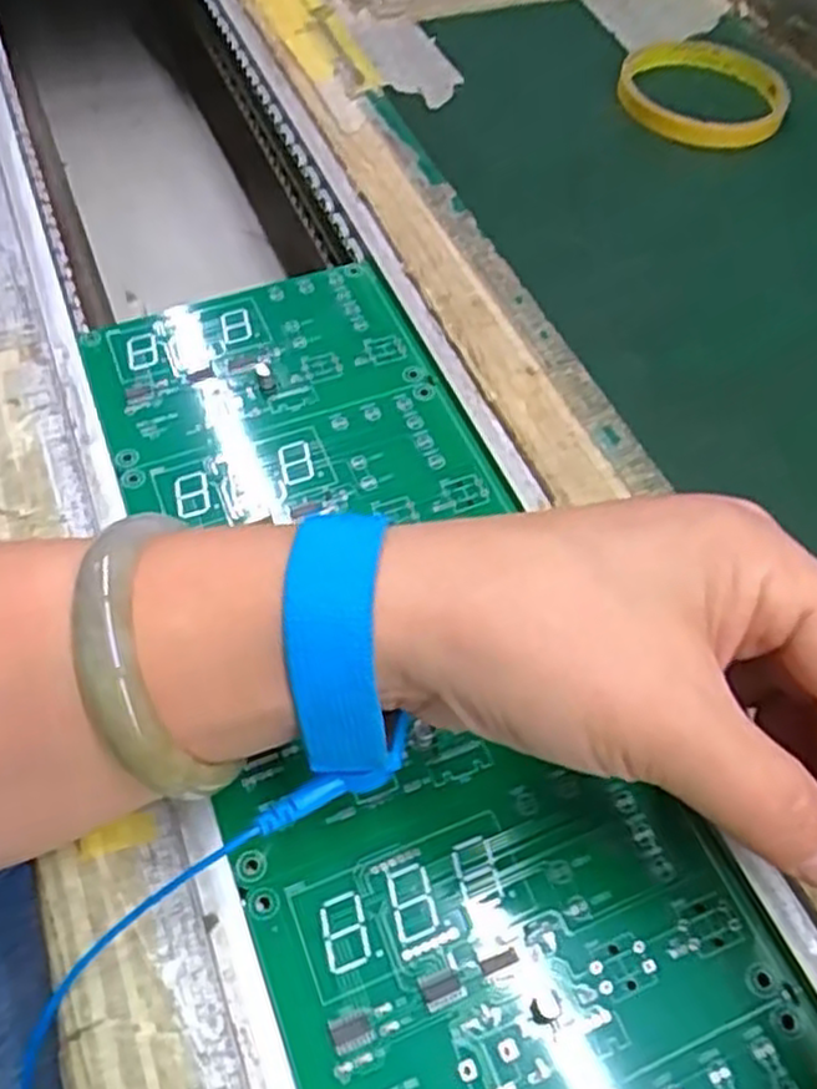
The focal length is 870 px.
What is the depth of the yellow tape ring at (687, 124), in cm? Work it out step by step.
Opposite edges: (619, 72), (786, 115)
Real size ≈ 8.6 cm
Size in the image = sqrt((786 - 619)^2 + (115 - 72)^2) = 172 px
Depth = focal length * real size / size in the image = 870 * 8.6 / 172 = 43.5 cm
